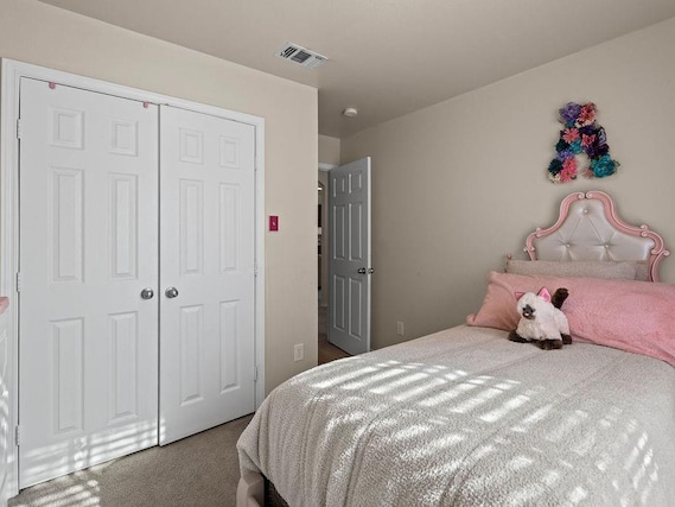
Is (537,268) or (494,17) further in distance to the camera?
(537,268)

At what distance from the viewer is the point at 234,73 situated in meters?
2.45

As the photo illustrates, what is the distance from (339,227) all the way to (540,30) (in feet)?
7.86

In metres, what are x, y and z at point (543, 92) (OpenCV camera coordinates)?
(1.43, -1.12, 2.52)

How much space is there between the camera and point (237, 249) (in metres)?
2.47

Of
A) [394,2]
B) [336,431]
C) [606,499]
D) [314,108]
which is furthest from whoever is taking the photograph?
[314,108]

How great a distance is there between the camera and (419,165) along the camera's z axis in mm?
3384

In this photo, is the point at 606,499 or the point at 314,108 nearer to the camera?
the point at 606,499

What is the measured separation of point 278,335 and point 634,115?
8.75ft

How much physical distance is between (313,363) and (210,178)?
1611mm

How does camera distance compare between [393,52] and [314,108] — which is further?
[314,108]

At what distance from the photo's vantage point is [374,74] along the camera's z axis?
2.61 meters

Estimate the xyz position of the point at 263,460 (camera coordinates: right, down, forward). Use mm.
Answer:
(-281, 785, 1359)

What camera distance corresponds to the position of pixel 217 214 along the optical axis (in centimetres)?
237

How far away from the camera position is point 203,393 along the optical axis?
2.34 m

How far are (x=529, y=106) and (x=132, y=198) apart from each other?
2.72m

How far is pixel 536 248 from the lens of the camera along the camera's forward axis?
254 centimetres

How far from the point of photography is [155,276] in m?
2.15

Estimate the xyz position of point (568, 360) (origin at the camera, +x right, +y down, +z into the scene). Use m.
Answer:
(0.98, 0.45, 1.53)

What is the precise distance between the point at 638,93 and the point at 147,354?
3279mm

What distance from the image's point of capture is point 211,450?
83.9 inches

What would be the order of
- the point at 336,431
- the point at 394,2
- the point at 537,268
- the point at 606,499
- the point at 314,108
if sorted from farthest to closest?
1. the point at 314,108
2. the point at 537,268
3. the point at 394,2
4. the point at 336,431
5. the point at 606,499

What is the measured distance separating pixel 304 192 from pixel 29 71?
1.71m
